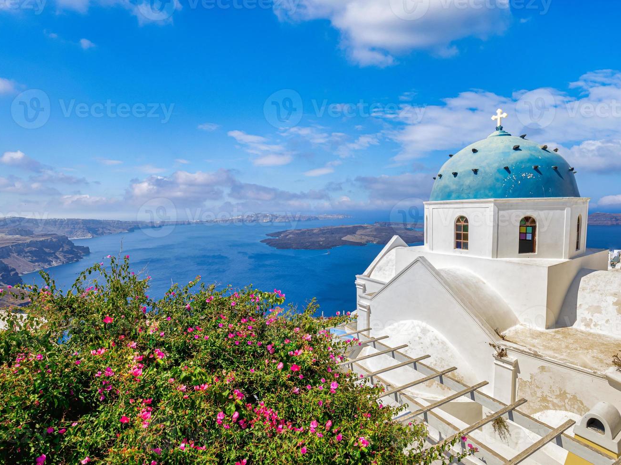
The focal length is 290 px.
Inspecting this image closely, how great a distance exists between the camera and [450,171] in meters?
10.8

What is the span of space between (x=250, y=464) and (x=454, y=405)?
246 inches

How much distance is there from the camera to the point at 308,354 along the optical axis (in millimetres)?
4389

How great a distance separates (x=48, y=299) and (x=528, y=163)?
12.5m

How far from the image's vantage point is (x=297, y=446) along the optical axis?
3145 millimetres

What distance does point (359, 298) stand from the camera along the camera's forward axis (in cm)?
1334

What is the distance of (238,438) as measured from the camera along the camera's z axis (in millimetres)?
3230

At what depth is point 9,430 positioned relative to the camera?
2.57m

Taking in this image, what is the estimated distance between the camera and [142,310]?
525cm

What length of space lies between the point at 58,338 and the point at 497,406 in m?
7.86

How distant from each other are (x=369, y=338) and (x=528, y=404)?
4.04 meters

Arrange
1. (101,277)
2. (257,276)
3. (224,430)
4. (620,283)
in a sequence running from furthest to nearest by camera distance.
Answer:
(257,276) → (620,283) → (101,277) → (224,430)

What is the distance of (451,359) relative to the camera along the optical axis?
26.3 ft

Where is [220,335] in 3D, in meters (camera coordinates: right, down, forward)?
(-1.38, 1.59, 4.54)

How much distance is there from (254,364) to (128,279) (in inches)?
119

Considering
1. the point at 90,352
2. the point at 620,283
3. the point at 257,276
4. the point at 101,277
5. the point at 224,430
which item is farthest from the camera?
the point at 257,276

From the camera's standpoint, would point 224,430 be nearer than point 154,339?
Yes

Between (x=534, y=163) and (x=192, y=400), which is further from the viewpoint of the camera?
(x=534, y=163)

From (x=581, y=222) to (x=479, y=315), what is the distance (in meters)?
5.79

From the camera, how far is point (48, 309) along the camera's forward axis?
456cm

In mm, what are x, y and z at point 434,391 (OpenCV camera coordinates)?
(3281, 4189, 7650)

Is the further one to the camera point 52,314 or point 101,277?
point 101,277

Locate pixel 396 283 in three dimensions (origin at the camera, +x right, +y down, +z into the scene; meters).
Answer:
(2.97, 1.78, 10.00)
